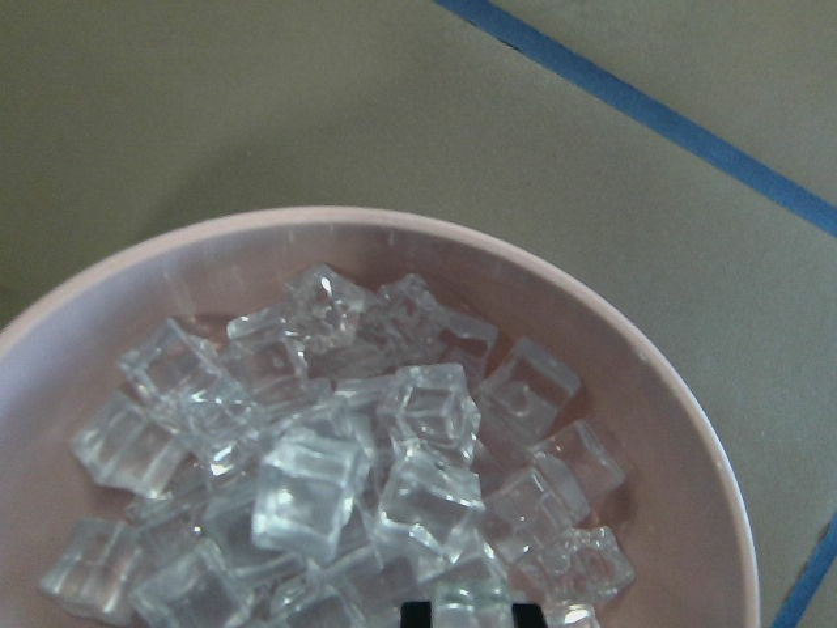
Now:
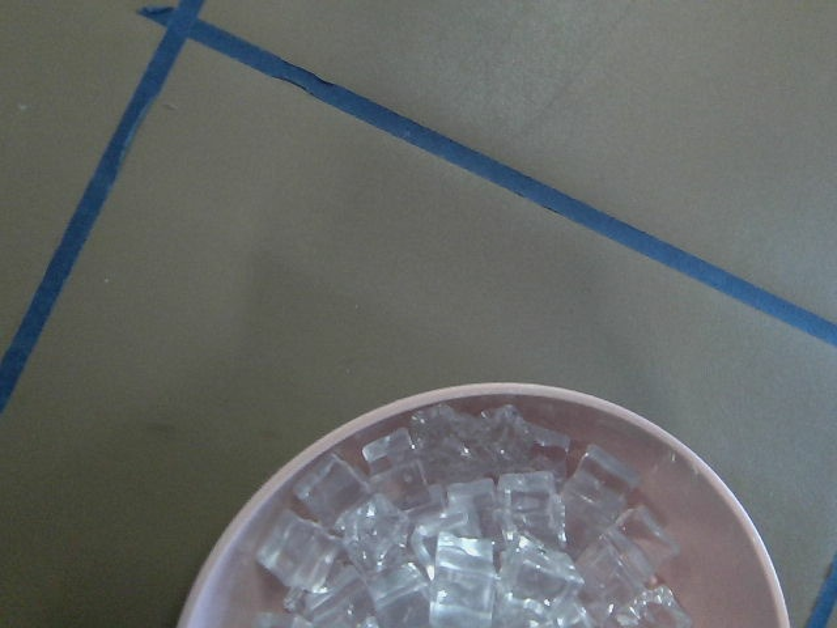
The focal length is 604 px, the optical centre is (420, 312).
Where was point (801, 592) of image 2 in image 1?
[785, 554]
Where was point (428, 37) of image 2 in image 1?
out of view
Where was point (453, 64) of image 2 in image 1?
out of view
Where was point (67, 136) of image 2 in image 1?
out of view
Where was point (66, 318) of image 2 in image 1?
out of view
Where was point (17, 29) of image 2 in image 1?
out of view
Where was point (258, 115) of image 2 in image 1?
out of view
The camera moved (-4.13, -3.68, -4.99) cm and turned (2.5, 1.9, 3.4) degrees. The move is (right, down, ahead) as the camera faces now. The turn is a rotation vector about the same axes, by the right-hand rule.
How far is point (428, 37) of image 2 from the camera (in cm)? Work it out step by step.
Same point in image 1: out of view, so can't triangulate
Estimated depth ≈ 28.7 cm
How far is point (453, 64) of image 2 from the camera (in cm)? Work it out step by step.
Same point in image 1: out of view, so can't triangulate
Estimated depth ≈ 28.8 cm
